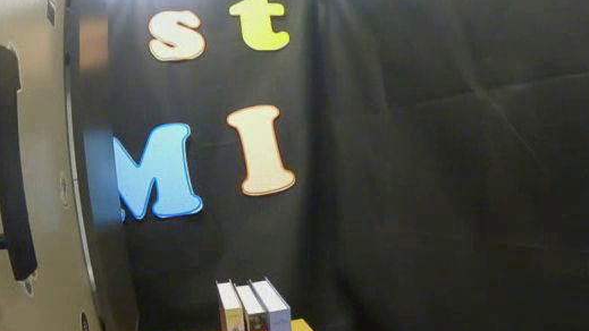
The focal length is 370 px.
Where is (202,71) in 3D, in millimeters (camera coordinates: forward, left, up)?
(1083, 279, 342)

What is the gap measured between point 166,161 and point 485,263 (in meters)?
0.889

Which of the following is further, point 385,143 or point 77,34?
point 385,143

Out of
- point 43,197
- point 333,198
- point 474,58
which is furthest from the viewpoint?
point 333,198

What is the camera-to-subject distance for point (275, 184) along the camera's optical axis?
107.8cm

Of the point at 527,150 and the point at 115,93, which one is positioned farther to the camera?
the point at 115,93

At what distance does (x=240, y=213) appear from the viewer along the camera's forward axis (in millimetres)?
1037

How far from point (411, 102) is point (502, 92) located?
270 mm

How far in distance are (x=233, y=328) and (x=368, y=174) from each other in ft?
2.082

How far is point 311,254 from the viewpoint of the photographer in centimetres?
108.5

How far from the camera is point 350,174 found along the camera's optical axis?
1.075 metres

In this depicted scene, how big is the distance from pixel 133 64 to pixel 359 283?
1.040 metres

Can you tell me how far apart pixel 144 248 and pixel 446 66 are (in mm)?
980

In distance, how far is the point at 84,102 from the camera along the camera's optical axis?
453mm

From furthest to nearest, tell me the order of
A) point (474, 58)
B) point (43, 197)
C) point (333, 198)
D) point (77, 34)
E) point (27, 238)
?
point (333, 198), point (474, 58), point (77, 34), point (43, 197), point (27, 238)

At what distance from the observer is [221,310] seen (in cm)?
60.2

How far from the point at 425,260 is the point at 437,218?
12.3cm

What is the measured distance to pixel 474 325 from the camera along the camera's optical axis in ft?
2.213

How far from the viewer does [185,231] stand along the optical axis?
38.74 inches

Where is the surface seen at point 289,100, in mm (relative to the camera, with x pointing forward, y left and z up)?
(1138, 9, 236)

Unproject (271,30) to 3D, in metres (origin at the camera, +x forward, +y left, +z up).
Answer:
(1.181, 0.059, 0.537)

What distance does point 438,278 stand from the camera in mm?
786

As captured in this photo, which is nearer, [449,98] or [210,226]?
[449,98]
